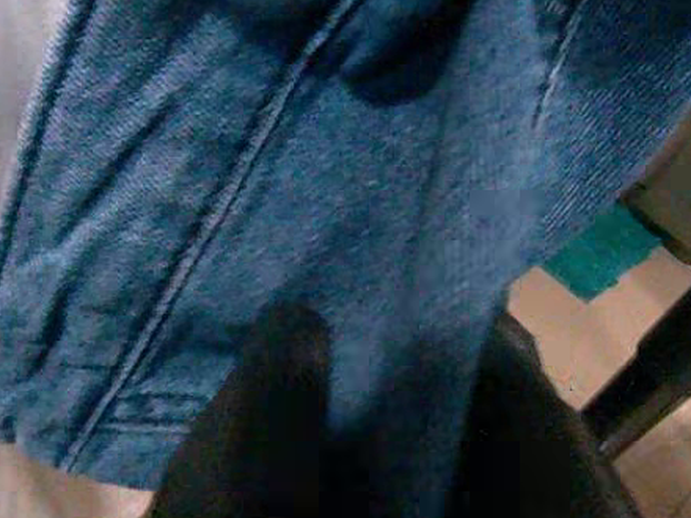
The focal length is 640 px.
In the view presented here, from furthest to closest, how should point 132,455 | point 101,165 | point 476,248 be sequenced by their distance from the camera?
point 132,455
point 101,165
point 476,248

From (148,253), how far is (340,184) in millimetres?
33

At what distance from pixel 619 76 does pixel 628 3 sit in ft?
0.03

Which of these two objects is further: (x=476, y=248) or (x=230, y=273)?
(x=230, y=273)

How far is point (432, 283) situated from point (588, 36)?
3.7 centimetres

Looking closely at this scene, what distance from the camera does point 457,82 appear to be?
74mm

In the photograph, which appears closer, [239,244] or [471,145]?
[471,145]

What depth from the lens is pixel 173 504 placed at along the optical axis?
2.42 inches

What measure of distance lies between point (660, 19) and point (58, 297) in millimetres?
97

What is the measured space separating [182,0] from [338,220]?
0.128 feet

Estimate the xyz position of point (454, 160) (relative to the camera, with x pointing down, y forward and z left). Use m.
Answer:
(-0.011, 0.071, -0.012)

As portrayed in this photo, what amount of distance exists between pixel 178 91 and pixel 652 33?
0.06 m

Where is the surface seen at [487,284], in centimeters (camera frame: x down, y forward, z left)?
(0.3, 6.6, -1.5)

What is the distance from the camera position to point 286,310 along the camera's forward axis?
0.09 m

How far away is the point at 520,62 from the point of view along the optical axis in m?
0.07

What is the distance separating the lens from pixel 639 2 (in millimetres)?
75

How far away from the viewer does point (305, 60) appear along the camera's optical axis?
3.34 inches

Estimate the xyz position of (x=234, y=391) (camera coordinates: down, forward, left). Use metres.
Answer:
(0.014, 0.068, 0.012)

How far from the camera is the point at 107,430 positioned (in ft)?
0.39

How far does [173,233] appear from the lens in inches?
3.91

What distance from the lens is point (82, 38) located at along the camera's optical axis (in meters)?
0.08

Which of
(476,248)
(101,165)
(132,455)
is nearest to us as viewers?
(476,248)

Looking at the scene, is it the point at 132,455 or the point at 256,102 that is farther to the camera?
the point at 132,455
